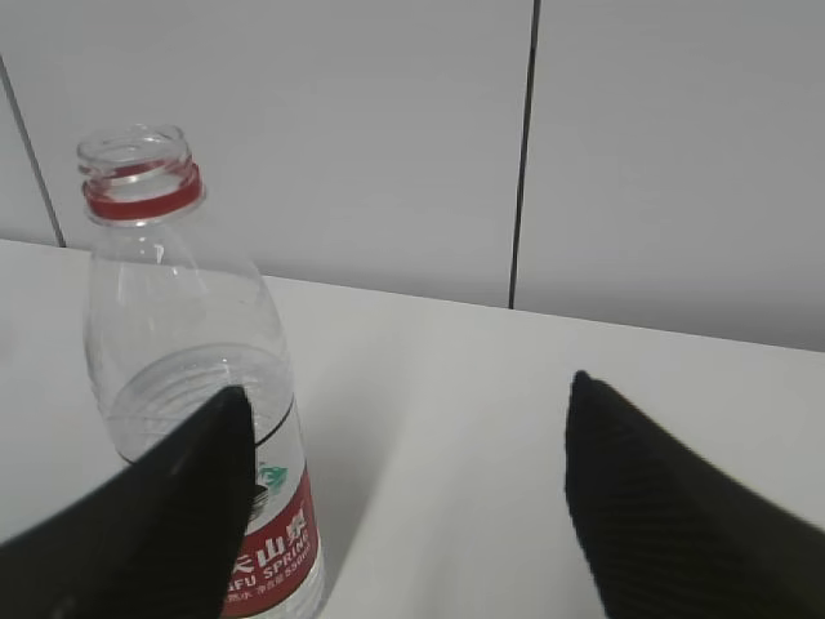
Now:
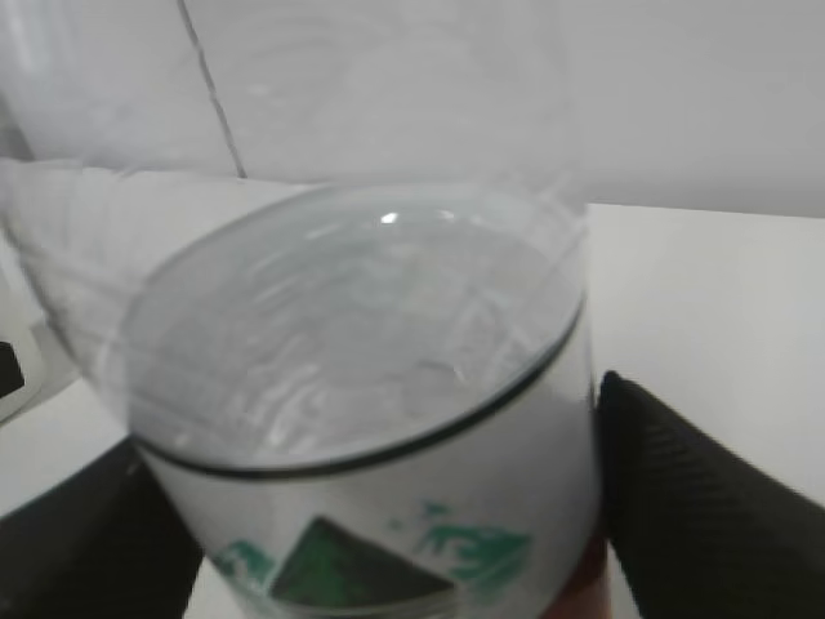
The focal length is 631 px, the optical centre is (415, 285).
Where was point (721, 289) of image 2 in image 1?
[416, 352]
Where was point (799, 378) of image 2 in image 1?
[446, 404]
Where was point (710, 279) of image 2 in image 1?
[412, 345]
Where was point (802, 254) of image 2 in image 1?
[462, 329]
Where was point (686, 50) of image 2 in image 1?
[401, 202]
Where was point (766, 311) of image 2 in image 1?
[437, 365]
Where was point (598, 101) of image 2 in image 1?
[352, 223]
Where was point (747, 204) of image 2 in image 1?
[441, 292]
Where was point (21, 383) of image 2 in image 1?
out of view
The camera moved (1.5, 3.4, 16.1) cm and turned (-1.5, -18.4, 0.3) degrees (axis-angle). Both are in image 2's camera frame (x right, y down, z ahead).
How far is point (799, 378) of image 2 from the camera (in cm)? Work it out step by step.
Match in image 1: (446, 404)
Lens distortion: small
Without the rotation = (446, 404) rotated by (1.5, 18.4, -0.3) degrees = (660, 394)
Shift in x = 660 - 799 = -139 px
Pixels from centre = 660 - 415 = 245 px
Depth = (focal length * move right - pixels from centre * move ahead) / shift = (631 * 1.5 - 245 * 16.1) / (-139) = (946.5 - 3944.5) / (-139) = -2998 / (-139) = 21.6 cm
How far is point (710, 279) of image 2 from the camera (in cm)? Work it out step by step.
Match in image 1: (412, 345)
Lens distortion: small
Without the rotation = (412, 345) rotated by (1.5, 18.4, -0.3) degrees = (622, 330)
Shift in x = 622 - 710 = -88 px
Pixels from centre = 622 - 415 = 207 px
Depth = (focal length * move right - pixels from centre * move ahead) / shift = (631 * 1.5 - 207 * 16.1) / (-88) = (946.5 - 3332.7) / (-88) = -2386.2 / (-88) = 27.1 cm
